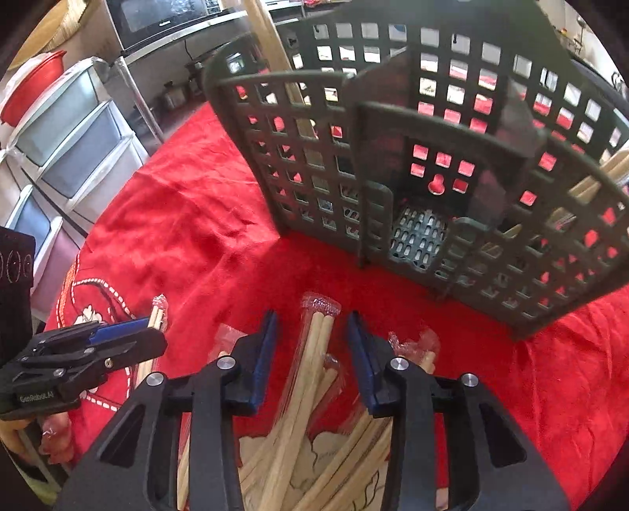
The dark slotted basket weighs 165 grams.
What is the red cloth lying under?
It lies under a dark slotted basket and clear packets of wooden sticks.
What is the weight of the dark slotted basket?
The dark slotted basket weighs 165 grams.
Please identify which of the point at <481, 358> and the point at <131, 254> is nearest the camera.
the point at <481, 358>
Give me the depth of the point at <151, 381>.
Maybe 60 mm.
Is the point at <403, 353> more remote from the camera than the basket at <451, 129>? Return a boolean.
True
Which of these is closer to the viewer: the point at <159, 320> or the point at <480, 252>?
The point at <480, 252>, by the look of it.
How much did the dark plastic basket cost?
The photo can't tell.
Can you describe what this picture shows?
Black gripper jaws with blue parts reach over a red cloth holding wrapped wooden sticks and a dark slotted basket, with stacked plastic bins in the background.
